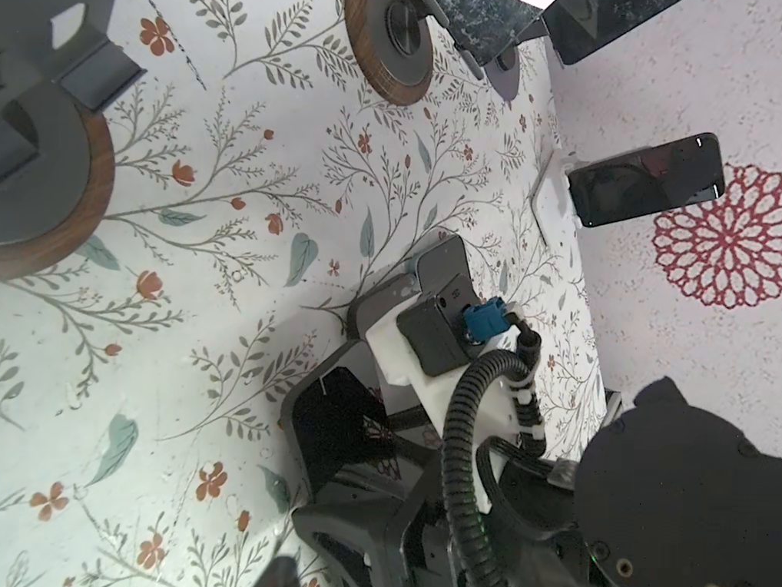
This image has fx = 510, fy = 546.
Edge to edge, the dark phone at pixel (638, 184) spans 6.5 centimetres.
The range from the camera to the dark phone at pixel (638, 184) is 54.5 centimetres.
